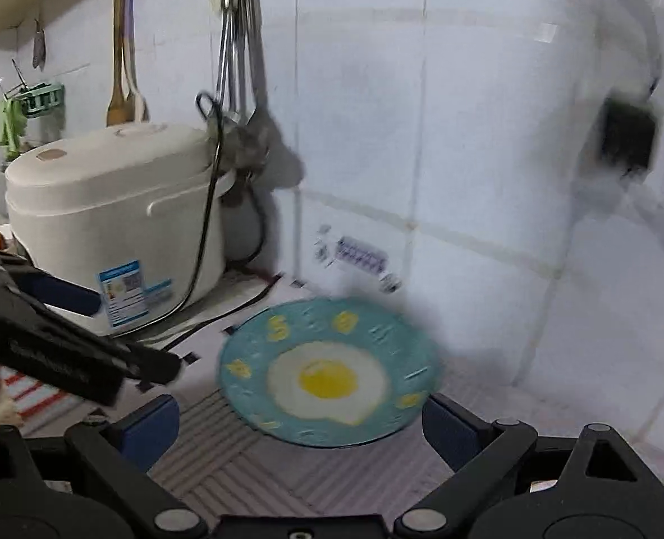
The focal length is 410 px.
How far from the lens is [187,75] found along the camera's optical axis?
528 millimetres

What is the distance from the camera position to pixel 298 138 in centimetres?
46.1

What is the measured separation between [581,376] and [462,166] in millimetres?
232

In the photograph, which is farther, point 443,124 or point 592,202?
point 443,124

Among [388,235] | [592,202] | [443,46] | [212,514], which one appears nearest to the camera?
[212,514]

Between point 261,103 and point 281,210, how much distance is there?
0.14 m

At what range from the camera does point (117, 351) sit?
17.9 centimetres

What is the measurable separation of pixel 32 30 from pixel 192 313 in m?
1.13

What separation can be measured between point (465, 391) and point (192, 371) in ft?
0.89

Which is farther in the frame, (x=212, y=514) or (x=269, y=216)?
(x=269, y=216)

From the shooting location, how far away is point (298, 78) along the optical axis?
0.43 meters

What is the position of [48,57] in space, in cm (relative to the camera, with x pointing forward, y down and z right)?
(82.3, -59.9, -74.6)

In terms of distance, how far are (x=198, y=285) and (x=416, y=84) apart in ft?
1.08

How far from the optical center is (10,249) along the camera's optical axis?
0.48m

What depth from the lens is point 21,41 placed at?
3.062 feet

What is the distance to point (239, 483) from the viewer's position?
11.05 inches

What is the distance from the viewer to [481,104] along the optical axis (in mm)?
325

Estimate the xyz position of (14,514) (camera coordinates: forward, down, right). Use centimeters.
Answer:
(4.2, 3.7, -4.9)

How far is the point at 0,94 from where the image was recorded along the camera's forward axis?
104.5 cm

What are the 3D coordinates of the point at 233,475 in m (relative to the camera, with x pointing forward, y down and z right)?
(0.286, 0.159, -0.074)

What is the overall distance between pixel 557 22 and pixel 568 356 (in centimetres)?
30.0

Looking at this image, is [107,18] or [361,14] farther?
[107,18]

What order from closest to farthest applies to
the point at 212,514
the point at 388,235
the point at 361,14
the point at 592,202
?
the point at 212,514 → the point at 592,202 → the point at 361,14 → the point at 388,235
